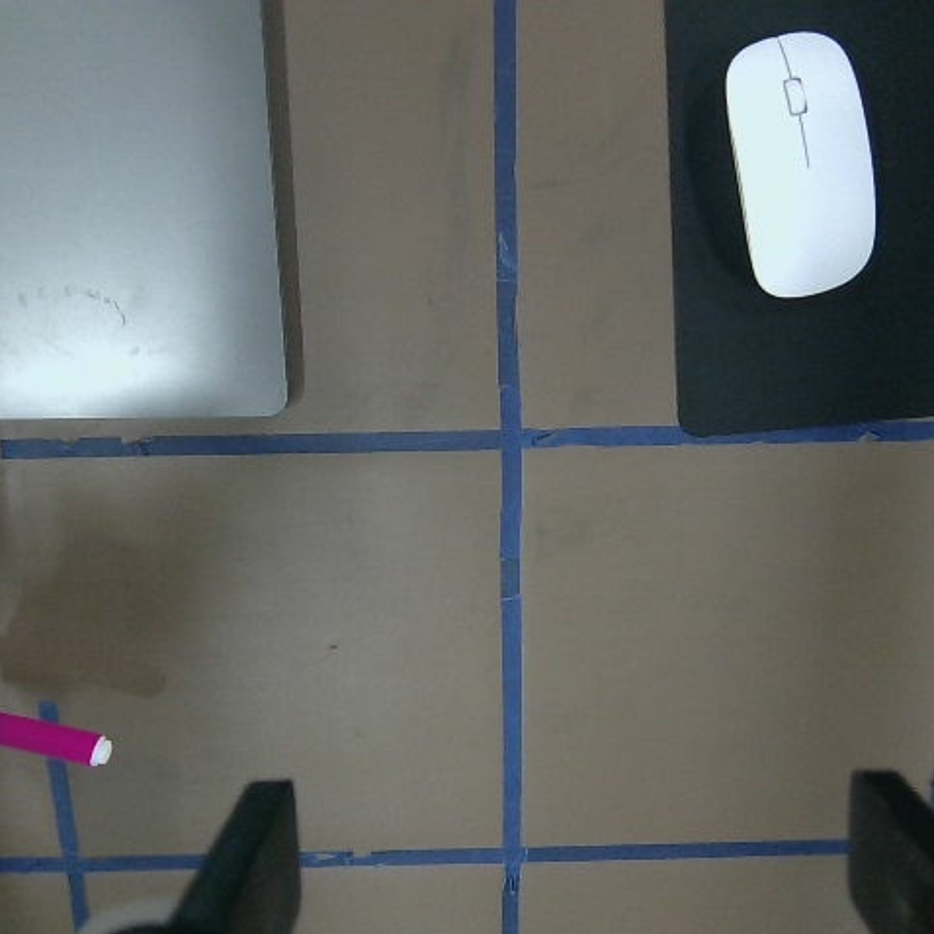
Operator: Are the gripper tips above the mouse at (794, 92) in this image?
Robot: No.
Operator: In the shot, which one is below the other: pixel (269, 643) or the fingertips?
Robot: The fingertips.
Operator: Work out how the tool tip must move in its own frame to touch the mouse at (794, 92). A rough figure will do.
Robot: 113 mm to the right; 198 mm up; 245 mm forward.
